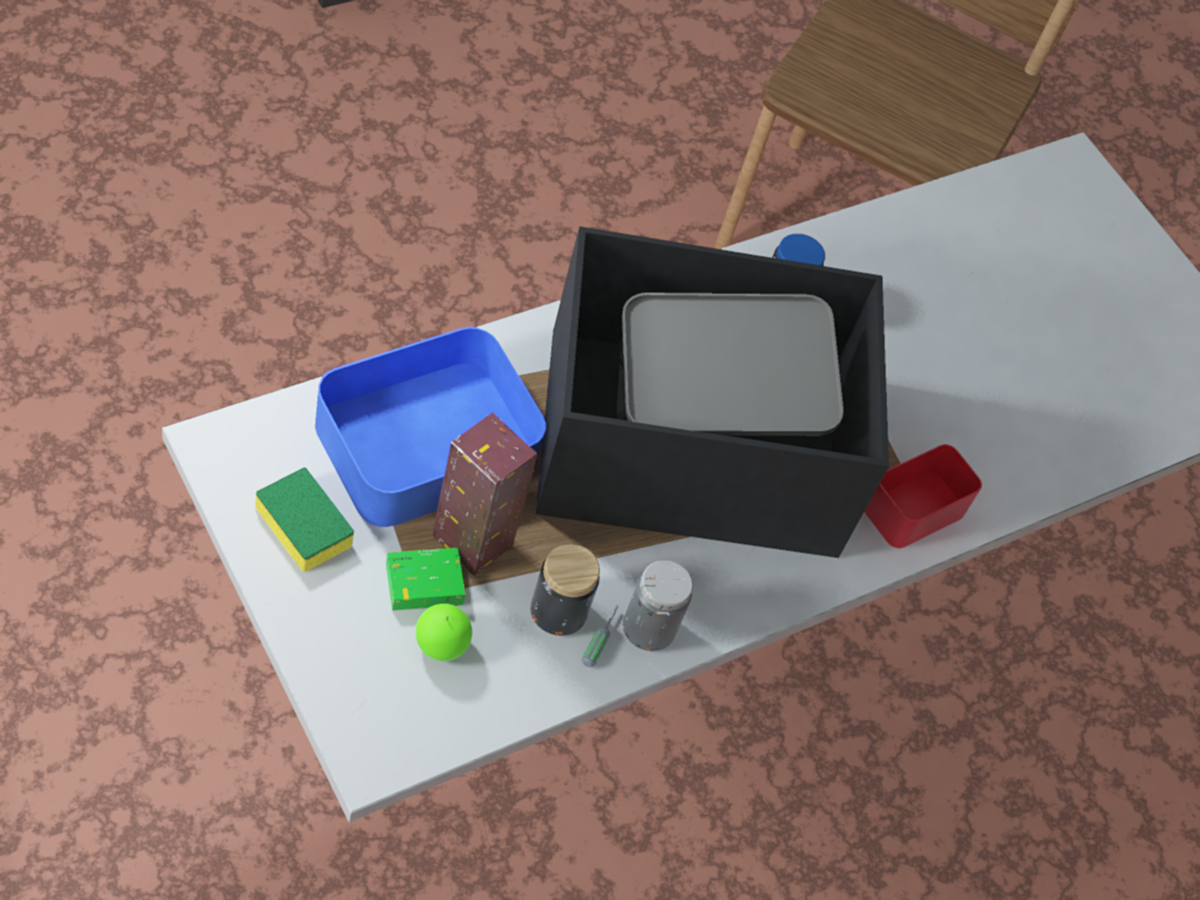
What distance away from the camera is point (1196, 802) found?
332.6cm

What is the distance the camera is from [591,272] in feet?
8.096

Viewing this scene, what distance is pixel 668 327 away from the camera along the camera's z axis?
2.402 metres

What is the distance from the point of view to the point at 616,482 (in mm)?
2345

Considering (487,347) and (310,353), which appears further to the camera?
(310,353)

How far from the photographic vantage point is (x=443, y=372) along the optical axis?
251.1cm

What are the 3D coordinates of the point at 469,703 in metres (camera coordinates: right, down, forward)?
(-0.156, 0.302, 2.252)

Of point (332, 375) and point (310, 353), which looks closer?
point (332, 375)

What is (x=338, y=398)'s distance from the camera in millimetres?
2445

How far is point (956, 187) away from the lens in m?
2.877

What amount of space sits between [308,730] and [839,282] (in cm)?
88.5

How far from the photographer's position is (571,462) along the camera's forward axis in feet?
7.592

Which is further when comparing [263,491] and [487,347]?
[487,347]

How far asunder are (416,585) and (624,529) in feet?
0.961

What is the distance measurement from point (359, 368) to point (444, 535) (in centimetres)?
24.8

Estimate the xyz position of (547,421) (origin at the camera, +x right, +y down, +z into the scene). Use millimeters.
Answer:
(-68, -37, 2447)

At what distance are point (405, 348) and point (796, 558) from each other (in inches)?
22.57

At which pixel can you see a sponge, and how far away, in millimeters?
(304, 519), 2310 millimeters
